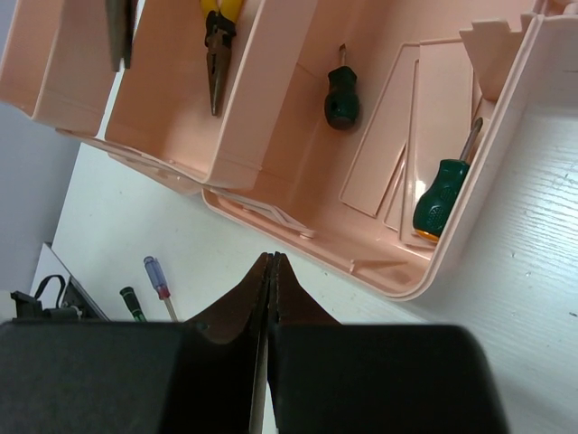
In terms of depth, which comes first from the camera: the spot at pixel (355, 205) or the spot at pixel (202, 224)?
the spot at pixel (355, 205)
In terms of distance to the camera, which is greater: the spot at pixel (439, 83) or the spot at pixel (349, 107)?
the spot at pixel (349, 107)
What depth would a depth sensor at the camera report for the spot at pixel (442, 43)?
28.8 cm
What depth would a depth sensor at the camera report for the spot at pixel (397, 21)?
33.7 cm
For the log: distance between the spot at pixel (349, 107) and the spot at pixel (397, 21)?
9.8 cm
I'd like to know the distance between the spot at pixel (202, 224) and the spot at pixel (442, 43).
35.0 cm
